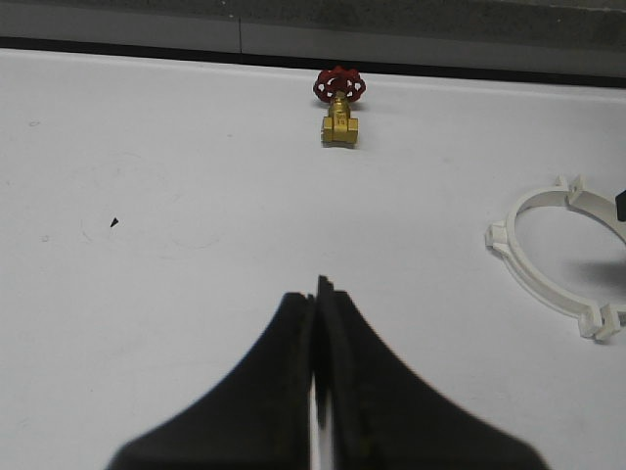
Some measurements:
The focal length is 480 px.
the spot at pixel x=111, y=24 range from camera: 20.2 in
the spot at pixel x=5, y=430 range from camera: 11.6 in
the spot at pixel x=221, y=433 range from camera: 2.4 in
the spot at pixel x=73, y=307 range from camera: 13.6 in
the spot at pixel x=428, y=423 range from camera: 2.6 in
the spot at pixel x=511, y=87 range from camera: 21.5 in
